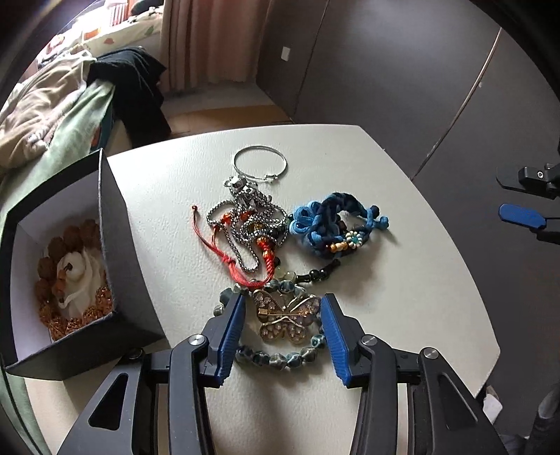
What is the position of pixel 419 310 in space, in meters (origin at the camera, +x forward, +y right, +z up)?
(0.142, 0.112, -0.055)

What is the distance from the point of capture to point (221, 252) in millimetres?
135

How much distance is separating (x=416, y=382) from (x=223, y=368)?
0.07m

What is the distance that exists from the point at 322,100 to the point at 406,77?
44.7 cm

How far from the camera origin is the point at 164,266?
127 mm

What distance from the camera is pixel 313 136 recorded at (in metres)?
0.23

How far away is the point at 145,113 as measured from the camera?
0.61 m

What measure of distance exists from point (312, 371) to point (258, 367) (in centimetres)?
3.2

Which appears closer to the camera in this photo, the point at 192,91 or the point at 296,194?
the point at 296,194

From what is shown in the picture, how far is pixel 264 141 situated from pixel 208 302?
0.17 metres

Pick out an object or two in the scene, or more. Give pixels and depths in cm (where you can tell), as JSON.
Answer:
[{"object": "bead bracelet", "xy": [280, 357]}, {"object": "black box", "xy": [119, 245], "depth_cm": 9.1}, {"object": "butterfly brooch", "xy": [287, 317], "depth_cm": 12.4}, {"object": "white table", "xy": [403, 280], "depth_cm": 15.4}]

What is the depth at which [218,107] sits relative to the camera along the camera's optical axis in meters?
1.06

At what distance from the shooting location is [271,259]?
133mm

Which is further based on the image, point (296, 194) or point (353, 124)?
point (353, 124)

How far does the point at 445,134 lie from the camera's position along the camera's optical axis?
38.7 cm

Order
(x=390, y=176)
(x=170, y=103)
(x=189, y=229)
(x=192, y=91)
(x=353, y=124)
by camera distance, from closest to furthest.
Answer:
(x=189, y=229), (x=390, y=176), (x=353, y=124), (x=170, y=103), (x=192, y=91)

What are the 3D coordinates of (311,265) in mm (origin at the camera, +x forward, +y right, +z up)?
(148, 21, -16)

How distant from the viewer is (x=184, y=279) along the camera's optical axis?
12.6 cm
